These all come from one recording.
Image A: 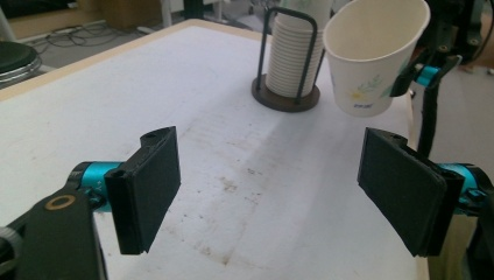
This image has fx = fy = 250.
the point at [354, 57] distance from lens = 0.226 metres
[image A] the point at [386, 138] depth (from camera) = 0.092 metres
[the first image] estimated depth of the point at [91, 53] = 1.906 metres
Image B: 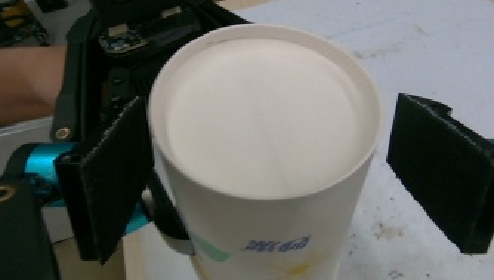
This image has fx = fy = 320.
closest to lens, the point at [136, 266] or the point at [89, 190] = The point at [89, 190]
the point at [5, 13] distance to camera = 1.707 metres
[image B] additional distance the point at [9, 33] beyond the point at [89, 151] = 1.572 metres
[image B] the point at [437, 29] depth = 0.407 metres
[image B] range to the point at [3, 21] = 1.638 metres
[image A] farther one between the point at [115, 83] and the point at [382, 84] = The point at [115, 83]
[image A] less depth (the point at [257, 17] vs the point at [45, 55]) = The point at [45, 55]
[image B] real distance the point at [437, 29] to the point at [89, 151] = 0.462 metres
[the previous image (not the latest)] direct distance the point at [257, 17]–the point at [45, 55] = 1.885 metres
